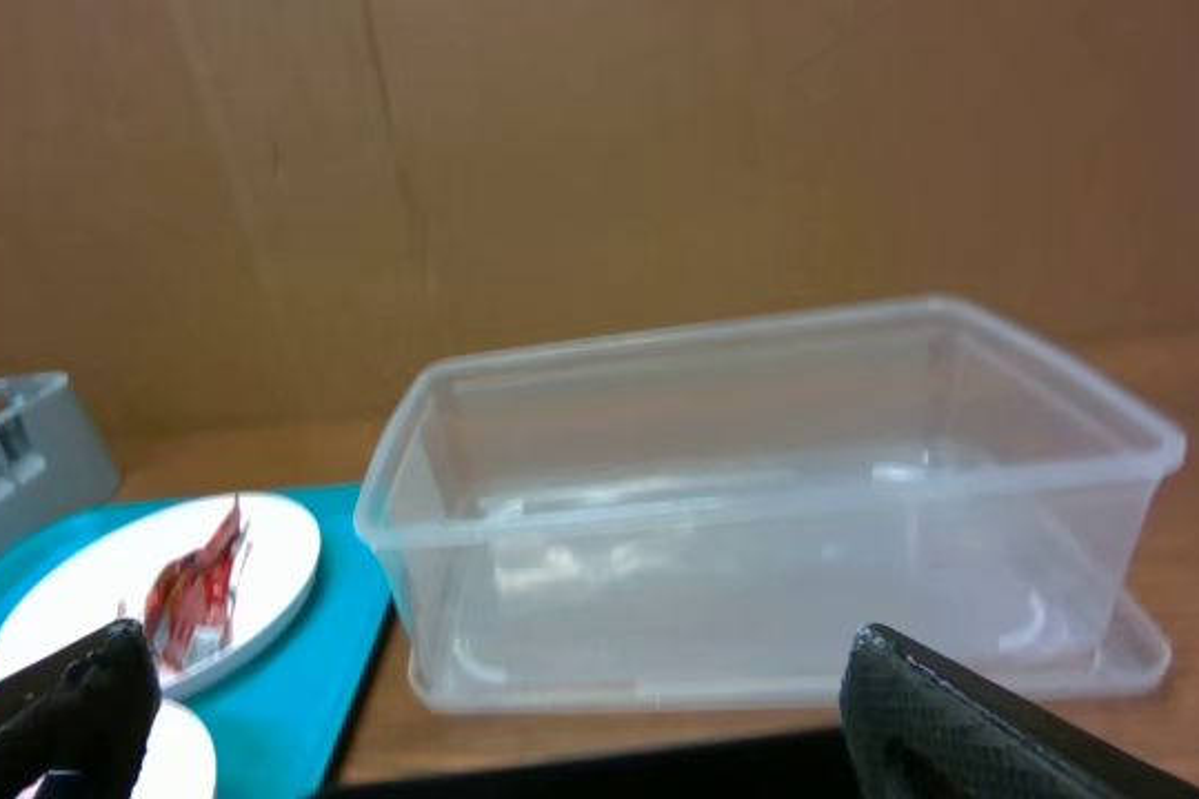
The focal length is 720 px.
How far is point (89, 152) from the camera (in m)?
0.598
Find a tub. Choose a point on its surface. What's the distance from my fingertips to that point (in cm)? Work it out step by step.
Where the fingertips would meet: at (494, 661), depth ≈ 9.5 cm
Tub: at (767, 511), depth ≈ 26.1 cm
Forward = object depth - fingertip depth = 26.1 - 9.5 = 16.6 cm
Right of the fingertips ≈ 9.9 cm
Down from the fingertips ≈ 0.7 cm
Distance = sqrt(forward^2 + right^2 + down^2) = sqrt(16.6^2 + 9.9^2 + 0.7^2) = 19.3 cm
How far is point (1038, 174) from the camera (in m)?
0.515
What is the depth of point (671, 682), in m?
0.319
